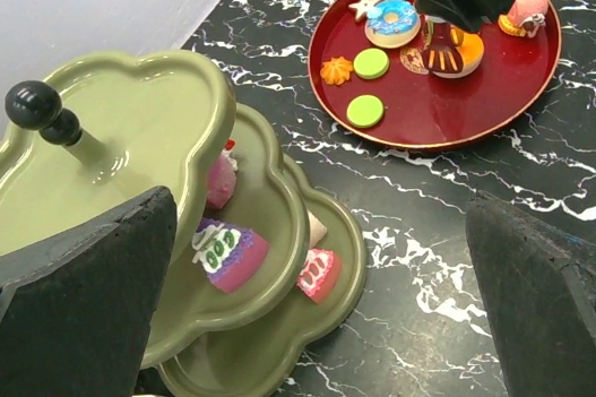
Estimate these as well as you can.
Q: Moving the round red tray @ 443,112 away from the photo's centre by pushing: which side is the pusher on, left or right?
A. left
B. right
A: A
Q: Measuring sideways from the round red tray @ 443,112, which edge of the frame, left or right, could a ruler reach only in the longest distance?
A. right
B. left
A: B
